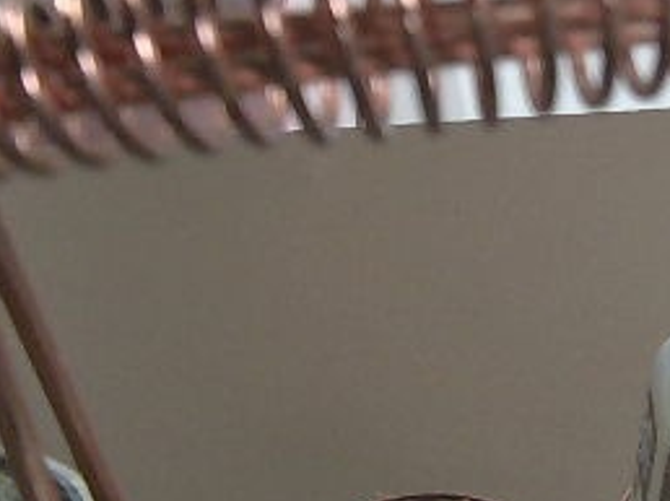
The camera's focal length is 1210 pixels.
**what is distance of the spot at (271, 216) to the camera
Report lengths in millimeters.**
540 mm.

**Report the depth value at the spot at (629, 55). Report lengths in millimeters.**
109 mm.

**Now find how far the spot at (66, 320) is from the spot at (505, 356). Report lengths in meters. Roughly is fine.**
0.18 m.

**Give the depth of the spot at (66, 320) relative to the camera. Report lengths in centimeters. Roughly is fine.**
51 cm.

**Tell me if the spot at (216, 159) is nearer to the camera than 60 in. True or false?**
True.

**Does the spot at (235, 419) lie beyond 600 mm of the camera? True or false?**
False.

